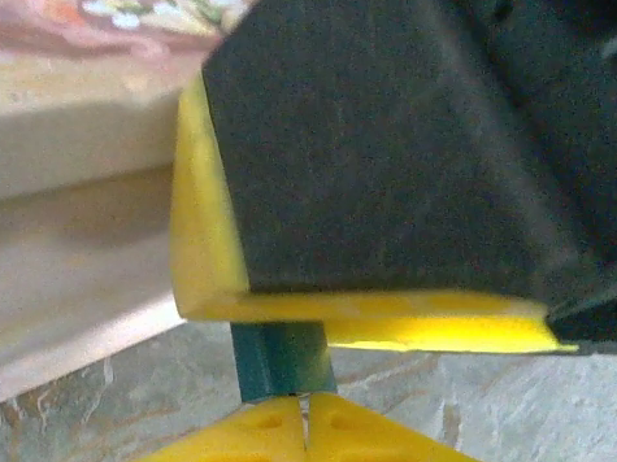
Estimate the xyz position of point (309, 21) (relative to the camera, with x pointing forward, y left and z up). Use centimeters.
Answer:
(6.6, 0.0, 2.7)

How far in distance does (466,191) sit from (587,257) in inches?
0.51

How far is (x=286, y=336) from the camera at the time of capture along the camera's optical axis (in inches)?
3.61

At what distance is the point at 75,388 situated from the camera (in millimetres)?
129

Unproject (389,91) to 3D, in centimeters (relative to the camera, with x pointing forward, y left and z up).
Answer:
(5.8, -0.9, 1.6)

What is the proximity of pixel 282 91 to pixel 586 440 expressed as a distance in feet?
0.509

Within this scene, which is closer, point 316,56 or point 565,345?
point 316,56

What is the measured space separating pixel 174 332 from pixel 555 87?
122 millimetres

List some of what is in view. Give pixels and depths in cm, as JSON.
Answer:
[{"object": "boxy matte-black block", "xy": [398, 117], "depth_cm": 5.6}]

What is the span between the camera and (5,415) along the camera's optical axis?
0.121 m

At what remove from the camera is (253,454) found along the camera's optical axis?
7.1 cm

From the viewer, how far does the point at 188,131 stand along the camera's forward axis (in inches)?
2.89

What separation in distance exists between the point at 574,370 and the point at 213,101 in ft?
0.538

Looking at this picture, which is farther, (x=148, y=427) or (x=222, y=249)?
(x=148, y=427)

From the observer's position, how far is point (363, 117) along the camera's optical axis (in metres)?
0.058

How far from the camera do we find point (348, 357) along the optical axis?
15.8 centimetres

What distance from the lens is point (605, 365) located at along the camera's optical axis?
18.3 centimetres

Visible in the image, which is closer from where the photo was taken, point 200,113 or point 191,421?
point 200,113
